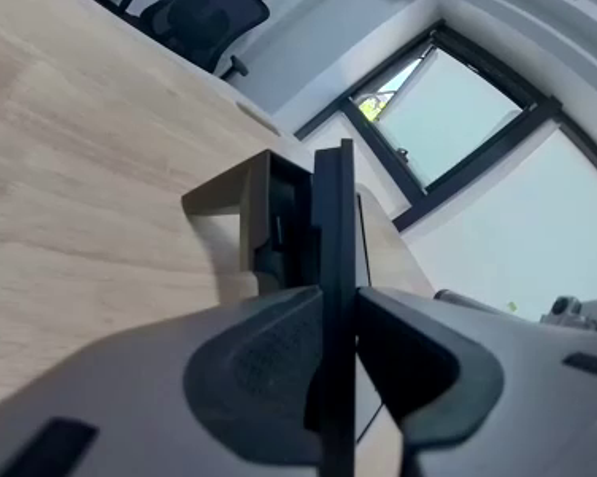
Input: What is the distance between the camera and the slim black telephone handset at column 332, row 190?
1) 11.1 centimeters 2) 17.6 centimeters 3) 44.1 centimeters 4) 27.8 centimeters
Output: 1) 11.1 centimeters
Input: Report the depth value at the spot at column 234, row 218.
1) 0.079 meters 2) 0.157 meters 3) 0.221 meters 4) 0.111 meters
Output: 3) 0.221 meters
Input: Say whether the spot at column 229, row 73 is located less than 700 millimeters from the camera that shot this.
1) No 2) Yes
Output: 1) No
